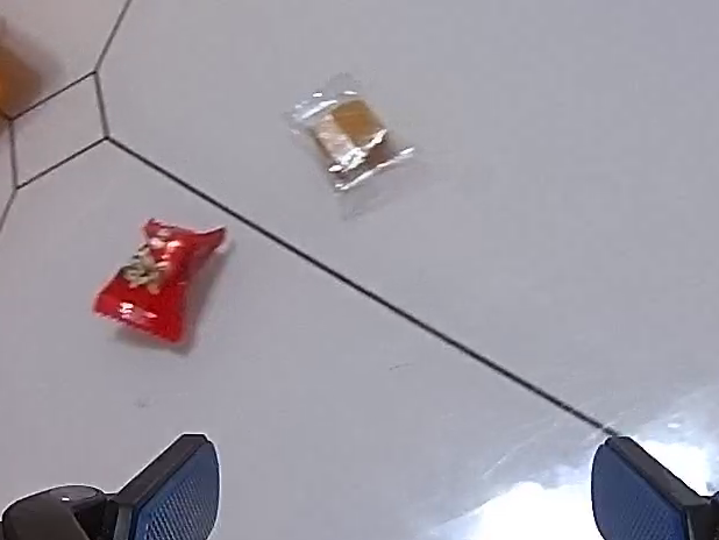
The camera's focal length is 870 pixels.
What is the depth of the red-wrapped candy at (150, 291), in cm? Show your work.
Actual size: about 3.6 cm
Edge pixels: (135, 332), (177, 226)
Size in the image = sqrt((177 - 135)^2 + (332 - 226)^2) = 114 px
Depth = focal length * actual size / size in the image = 870 * 3.6 / 114 = 27.5 cm
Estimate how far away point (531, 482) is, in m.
0.21
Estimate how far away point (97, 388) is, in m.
0.27
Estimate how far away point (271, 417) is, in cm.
24.5
